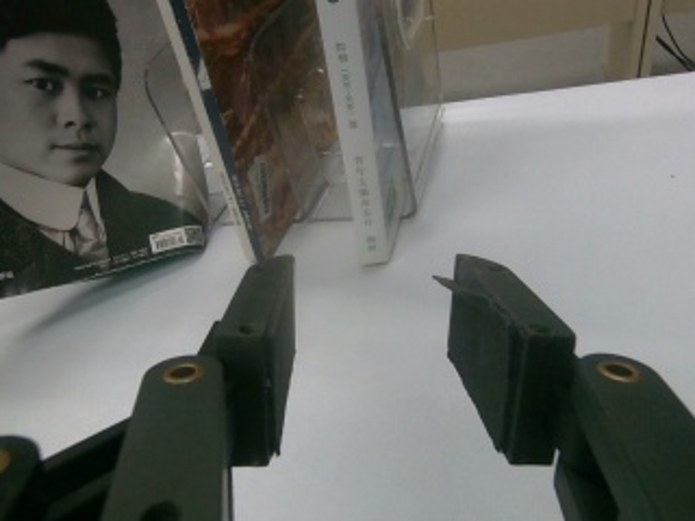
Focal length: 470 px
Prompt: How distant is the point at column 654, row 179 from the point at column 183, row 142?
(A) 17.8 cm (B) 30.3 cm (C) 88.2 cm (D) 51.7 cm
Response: B

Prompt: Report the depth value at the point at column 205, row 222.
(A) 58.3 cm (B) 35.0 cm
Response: B

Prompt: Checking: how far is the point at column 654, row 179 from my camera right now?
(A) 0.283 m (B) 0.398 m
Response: A

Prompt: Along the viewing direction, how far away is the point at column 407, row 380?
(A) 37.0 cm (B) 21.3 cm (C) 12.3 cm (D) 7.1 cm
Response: B

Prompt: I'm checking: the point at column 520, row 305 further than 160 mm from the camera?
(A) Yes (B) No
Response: B

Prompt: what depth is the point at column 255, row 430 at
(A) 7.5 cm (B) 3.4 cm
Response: A

